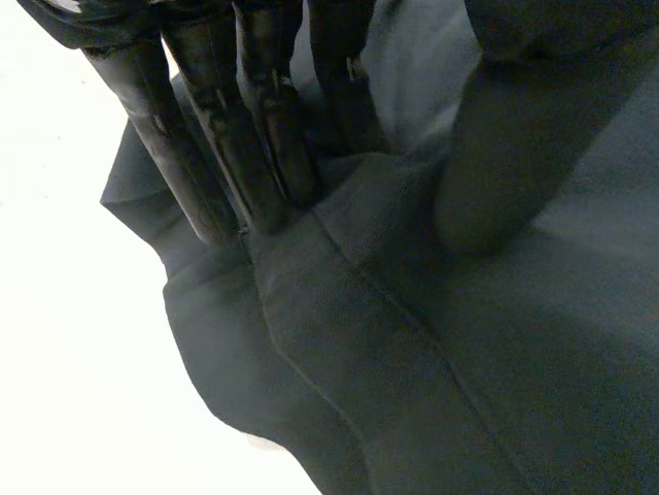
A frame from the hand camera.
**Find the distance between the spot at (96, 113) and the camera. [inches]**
23.3 inches

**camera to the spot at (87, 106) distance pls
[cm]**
58.2 centimeters

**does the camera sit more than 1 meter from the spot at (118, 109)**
no

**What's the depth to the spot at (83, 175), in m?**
0.567 meters

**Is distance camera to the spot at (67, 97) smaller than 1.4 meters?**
yes

